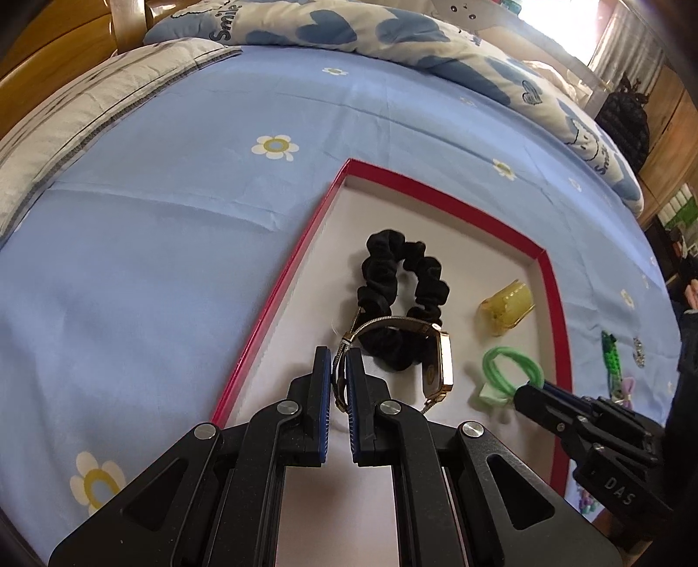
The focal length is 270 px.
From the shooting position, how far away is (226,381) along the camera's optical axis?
0.402ft

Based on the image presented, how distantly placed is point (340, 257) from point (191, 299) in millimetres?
98

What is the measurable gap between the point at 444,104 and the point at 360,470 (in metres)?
0.56

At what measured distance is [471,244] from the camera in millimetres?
214

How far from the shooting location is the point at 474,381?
149 mm

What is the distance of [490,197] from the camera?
0.26 metres

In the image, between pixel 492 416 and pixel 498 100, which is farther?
pixel 498 100

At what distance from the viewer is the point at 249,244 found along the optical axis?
16.8cm

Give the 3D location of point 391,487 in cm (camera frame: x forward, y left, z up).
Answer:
(10.8, -2.8, -10.3)

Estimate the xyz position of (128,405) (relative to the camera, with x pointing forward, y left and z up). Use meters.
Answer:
(0.100, 0.110, -0.063)

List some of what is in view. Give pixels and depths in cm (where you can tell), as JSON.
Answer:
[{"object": "gold watch", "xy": [443, 362], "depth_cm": 11.8}, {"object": "black scrunchie", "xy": [384, 271], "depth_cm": 15.4}, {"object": "shallow red-rimmed tray", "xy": [271, 314], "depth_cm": 13.2}, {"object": "blue-heart quilt", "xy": [349, 26]}, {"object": "green hair tie", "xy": [510, 362]}]

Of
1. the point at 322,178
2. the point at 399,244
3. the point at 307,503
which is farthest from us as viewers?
the point at 322,178

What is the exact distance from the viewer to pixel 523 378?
155 mm

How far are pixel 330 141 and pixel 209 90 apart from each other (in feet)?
0.78

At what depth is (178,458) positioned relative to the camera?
0.05 metres

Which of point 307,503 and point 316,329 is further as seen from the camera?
point 316,329

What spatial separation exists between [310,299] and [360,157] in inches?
6.47

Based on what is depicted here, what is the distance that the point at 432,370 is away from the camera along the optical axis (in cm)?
12.4
